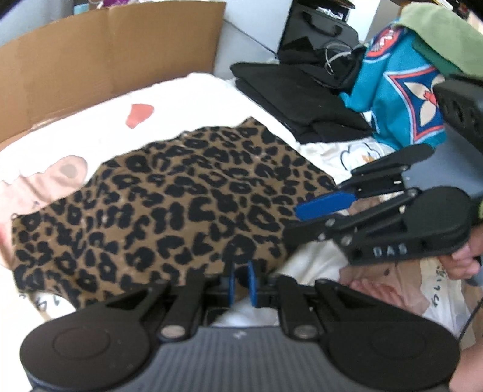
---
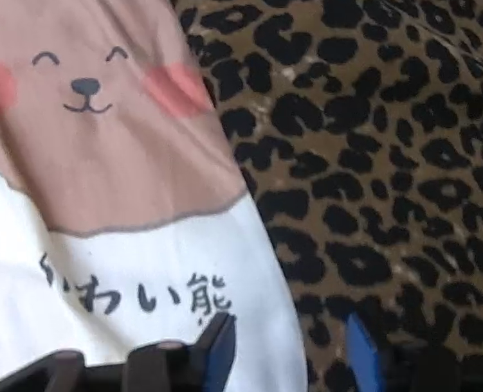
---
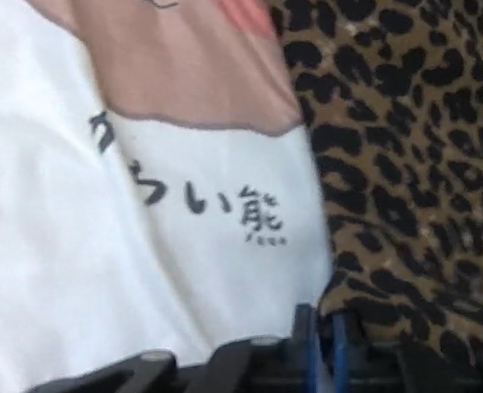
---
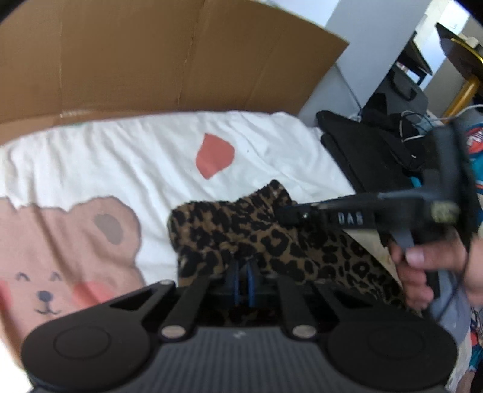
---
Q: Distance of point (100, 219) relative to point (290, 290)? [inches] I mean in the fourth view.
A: 7.3 inches
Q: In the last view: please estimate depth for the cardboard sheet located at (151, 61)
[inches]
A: 9.9 inches
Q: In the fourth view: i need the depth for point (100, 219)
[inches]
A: 7.2 inches
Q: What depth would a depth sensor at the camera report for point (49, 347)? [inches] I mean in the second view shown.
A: 7.1 inches
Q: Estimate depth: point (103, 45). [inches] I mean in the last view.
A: 8.1 inches
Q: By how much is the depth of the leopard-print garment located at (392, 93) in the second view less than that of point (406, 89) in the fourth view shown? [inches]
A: 11.7 inches
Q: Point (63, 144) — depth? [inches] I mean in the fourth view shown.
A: 8.2 inches
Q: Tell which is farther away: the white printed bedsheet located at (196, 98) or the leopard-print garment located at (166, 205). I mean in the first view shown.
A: the white printed bedsheet
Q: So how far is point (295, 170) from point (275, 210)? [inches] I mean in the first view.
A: 2.9 inches
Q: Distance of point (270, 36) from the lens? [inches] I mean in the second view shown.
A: 8.8 inches
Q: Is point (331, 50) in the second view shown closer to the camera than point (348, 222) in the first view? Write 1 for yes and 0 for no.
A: 0
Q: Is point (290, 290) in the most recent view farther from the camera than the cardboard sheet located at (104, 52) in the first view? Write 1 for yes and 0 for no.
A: 0
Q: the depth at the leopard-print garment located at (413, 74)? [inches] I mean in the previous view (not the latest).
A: 10.0 inches
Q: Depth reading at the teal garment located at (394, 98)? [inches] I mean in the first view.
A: 14.5 inches
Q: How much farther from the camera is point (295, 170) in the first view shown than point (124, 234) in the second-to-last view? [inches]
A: 4.3 inches
